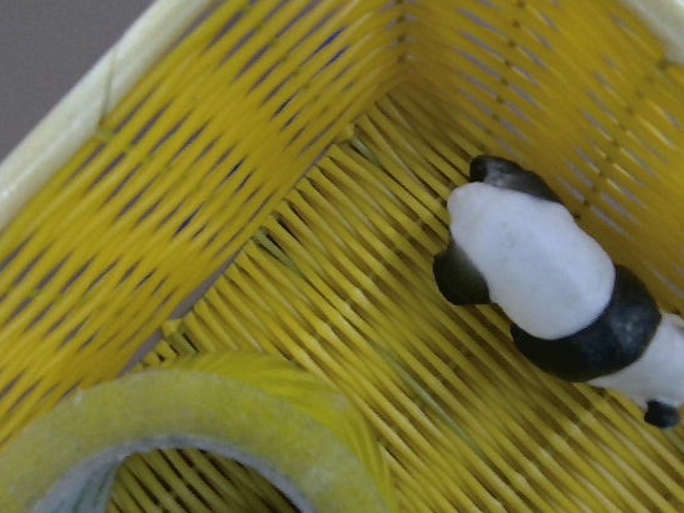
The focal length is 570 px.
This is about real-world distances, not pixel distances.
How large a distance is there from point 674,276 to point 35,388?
0.633ft

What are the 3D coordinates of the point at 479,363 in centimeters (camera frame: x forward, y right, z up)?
(18.6, 4.5, -3.5)

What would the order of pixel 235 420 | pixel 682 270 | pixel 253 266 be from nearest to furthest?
pixel 235 420
pixel 682 270
pixel 253 266

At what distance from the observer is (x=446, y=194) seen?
0.19 metres

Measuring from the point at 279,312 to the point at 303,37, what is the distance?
8.5 centimetres

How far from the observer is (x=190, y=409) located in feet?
0.45

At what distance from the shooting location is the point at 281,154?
0.18 m

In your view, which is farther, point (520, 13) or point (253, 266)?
point (253, 266)

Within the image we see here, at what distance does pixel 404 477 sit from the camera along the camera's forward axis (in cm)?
18.3

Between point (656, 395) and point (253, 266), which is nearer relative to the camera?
point (656, 395)

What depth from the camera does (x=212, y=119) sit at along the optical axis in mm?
153

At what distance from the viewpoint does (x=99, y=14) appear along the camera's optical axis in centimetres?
20.0

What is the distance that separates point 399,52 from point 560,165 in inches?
2.42

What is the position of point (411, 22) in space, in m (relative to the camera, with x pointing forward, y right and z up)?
(0.172, 0.021, 0.070)

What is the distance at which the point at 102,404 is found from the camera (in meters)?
0.14

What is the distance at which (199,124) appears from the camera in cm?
15.0

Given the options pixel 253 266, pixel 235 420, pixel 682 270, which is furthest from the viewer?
pixel 253 266

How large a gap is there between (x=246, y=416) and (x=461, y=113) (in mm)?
117

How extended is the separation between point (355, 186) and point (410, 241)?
2.6 centimetres

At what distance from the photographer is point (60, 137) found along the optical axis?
129mm

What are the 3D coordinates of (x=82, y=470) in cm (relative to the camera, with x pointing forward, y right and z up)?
(13.9, -6.3, -5.2)

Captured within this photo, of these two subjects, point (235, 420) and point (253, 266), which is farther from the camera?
point (253, 266)

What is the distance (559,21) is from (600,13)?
1.1 cm
